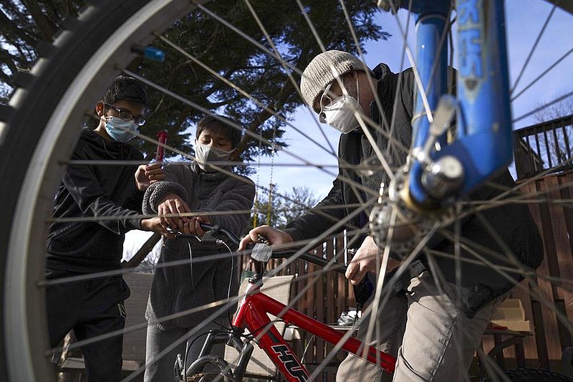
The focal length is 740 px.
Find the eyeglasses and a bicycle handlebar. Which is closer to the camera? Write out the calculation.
Eyeglasses: pixel (127, 115), depth ≈ 251.3 cm
Bicycle handlebar: pixel (236, 240), depth ≈ 213.7 cm
Compare the depths: 213.7 < 251.3
Answer: bicycle handlebar
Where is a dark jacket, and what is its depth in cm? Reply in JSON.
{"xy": [472, 225], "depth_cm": 196.2}
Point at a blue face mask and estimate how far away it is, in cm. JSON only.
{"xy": [119, 132], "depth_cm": 246.5}
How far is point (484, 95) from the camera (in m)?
1.54
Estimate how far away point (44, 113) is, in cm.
159.5
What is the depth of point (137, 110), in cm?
254.5
